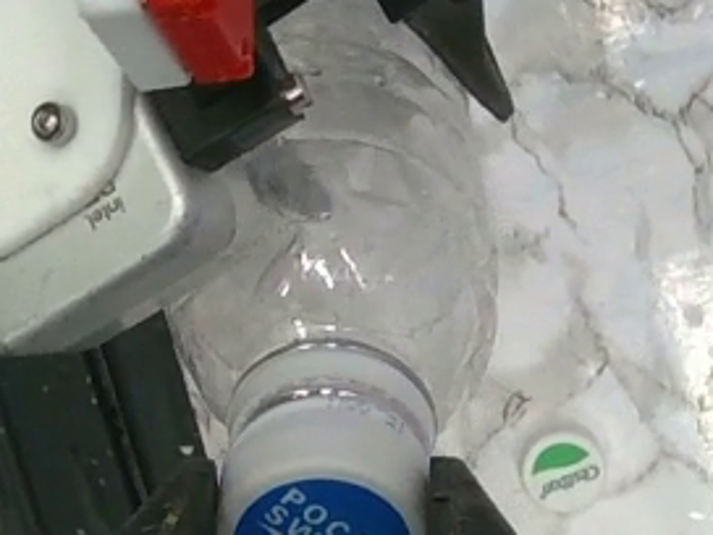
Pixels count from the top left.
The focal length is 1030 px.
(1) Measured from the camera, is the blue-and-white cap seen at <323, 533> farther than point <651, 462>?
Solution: No
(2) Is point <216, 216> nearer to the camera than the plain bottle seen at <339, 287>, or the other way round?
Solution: Point <216, 216>
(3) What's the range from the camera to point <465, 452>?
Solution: 39.3 centimeters
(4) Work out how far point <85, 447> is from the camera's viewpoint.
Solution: 41.9 centimeters
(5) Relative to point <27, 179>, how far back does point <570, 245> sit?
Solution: 24.3 centimeters
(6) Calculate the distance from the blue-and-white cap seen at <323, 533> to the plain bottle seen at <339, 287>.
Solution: 4.9 centimeters
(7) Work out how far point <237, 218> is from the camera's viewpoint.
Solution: 15.2 centimeters
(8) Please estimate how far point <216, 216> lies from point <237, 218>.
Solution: 1.5 centimeters
